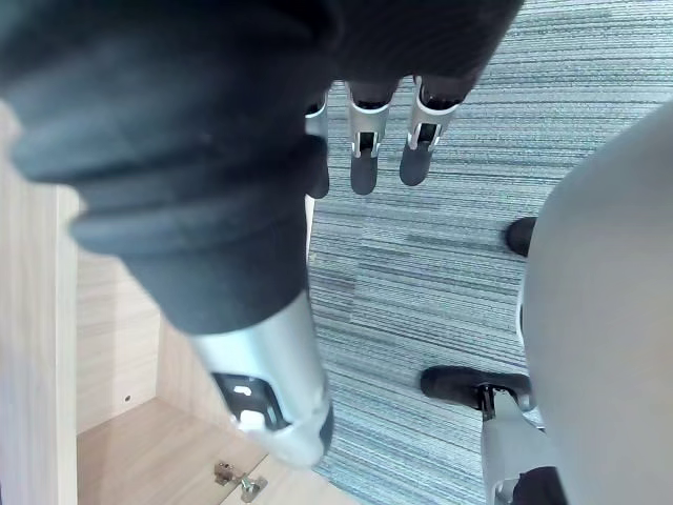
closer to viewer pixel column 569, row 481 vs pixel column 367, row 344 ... Pixel column 569, row 481
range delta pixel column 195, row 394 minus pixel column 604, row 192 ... 601mm
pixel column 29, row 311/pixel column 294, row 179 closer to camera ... Pixel column 294, row 179
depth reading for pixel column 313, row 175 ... 60mm
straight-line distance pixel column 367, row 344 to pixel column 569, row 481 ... 494mm
